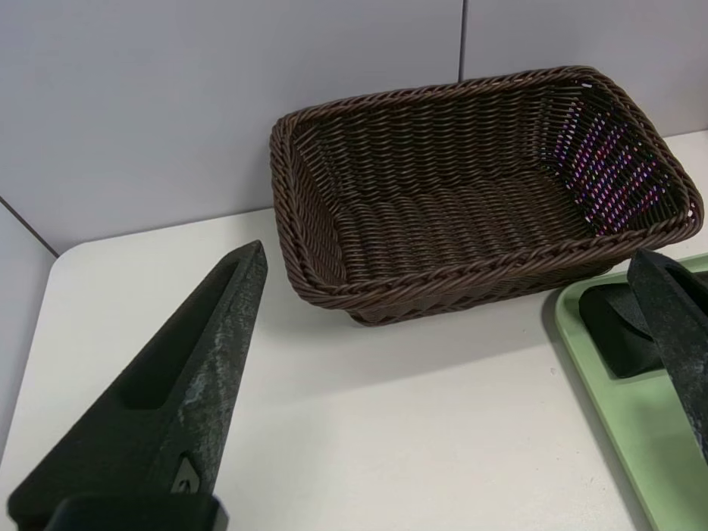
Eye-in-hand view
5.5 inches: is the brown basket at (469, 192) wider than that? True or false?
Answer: true
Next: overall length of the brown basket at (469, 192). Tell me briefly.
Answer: Looks like 11.8 inches.
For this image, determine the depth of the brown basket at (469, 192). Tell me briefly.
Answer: Looks like 18.8 inches.
